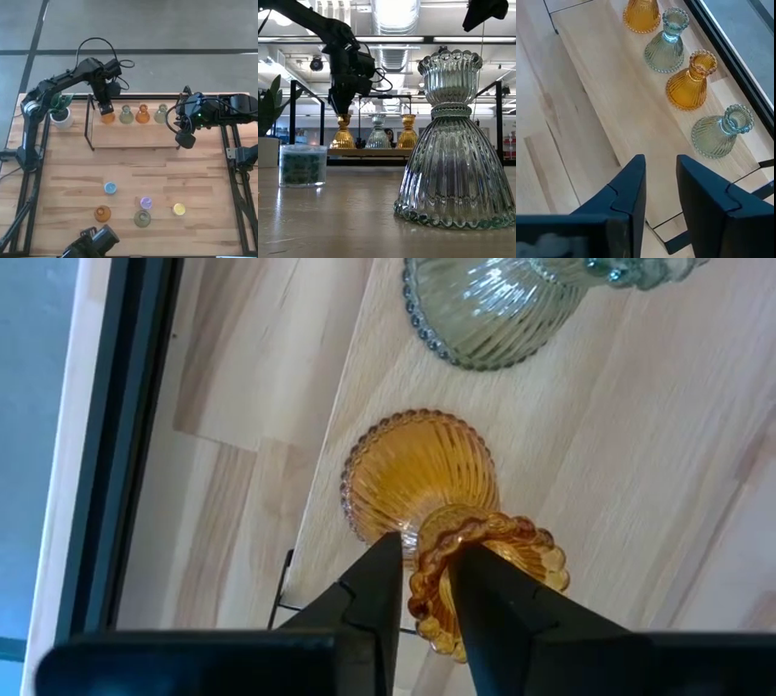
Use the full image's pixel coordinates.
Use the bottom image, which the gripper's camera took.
* **front-most of the spot at pixel column 741, row 594, the green holder at column 498, row 307:** the green holder at column 498, row 307
* **the green holder at column 498, row 307 distance from the spot at pixel column 211, row 466:** 17.2 cm
* **the spot at pixel column 211, row 466 z-depth:** 22.4 cm
